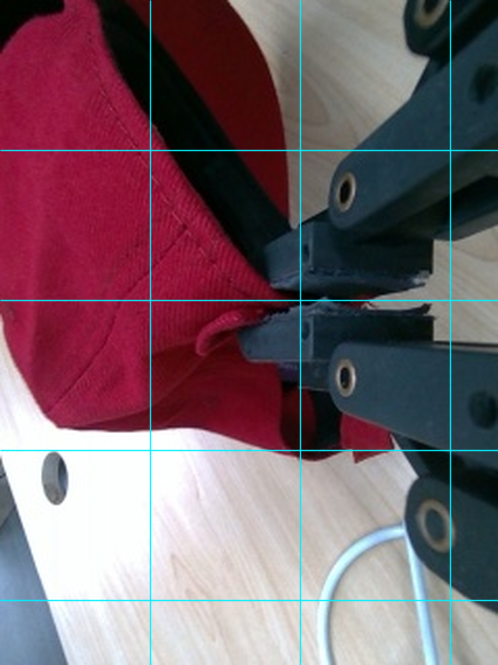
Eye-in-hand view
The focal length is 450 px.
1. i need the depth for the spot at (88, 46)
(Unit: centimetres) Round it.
9
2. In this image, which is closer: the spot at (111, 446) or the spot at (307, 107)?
spot at (307, 107)
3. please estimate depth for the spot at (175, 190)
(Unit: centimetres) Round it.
9
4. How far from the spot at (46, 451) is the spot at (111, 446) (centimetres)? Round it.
11
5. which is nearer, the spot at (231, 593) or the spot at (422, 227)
spot at (422, 227)
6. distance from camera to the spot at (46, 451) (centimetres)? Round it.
43
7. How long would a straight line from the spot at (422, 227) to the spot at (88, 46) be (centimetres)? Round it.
7
